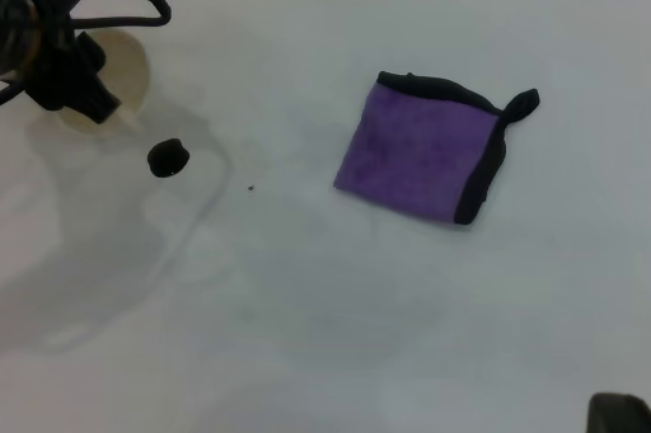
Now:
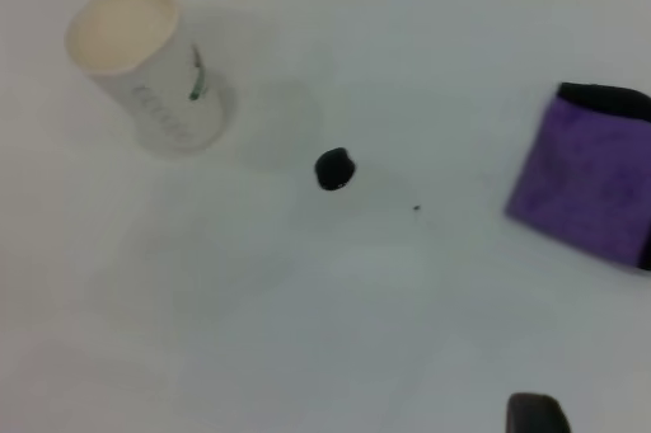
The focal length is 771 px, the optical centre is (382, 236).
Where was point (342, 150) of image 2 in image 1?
[176, 140]
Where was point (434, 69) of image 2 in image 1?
[263, 66]
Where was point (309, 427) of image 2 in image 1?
[147, 398]
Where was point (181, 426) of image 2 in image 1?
[8, 413]
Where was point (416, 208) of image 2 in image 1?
[250, 189]
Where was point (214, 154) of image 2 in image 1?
[41, 150]
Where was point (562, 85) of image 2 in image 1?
[380, 74]
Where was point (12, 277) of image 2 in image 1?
out of view
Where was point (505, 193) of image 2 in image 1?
[334, 170]
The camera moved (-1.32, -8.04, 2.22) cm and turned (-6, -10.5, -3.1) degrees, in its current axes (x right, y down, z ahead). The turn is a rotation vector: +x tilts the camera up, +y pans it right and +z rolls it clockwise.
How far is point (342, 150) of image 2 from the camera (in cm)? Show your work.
Same point in image 1: (176, 140)
Lens distortion: small
Corrected for the turn = (176, 140) rotated by (6, 10.5, 3.1) degrees = (327, 54)
Parallax in y = 54 − 150 = -96 px
Pixels from centre = 54 − 236 = -182 px
Depth = (focal length × move down − pixels from centre × move ahead) / parallax = (771 × (-8.04) − (-182) × 2.22) / (-96) = (-6198.84 − (-404.04)) / (-96) = -5794.8 / (-96) = 60.4 cm
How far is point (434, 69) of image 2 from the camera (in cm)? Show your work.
Same point in image 1: (263, 66)
Lens distortion: small
Corrected for the turn = (263, 66) rotated by (6, 10.5, 3.1) degrees = (416, -21)
Parallax in y = -21 − 69 = -90 px
Pixels from centre = -21 − 236 = -257 px
Depth = (focal length × move down − pixels from centre × move ahead) / parallax = (771 × (-8.04) − (-257) × 2.22) / (-90) = (-6198.84 − (-570.54)) / (-90) = -5628.3 / (-90) = 62.5 cm
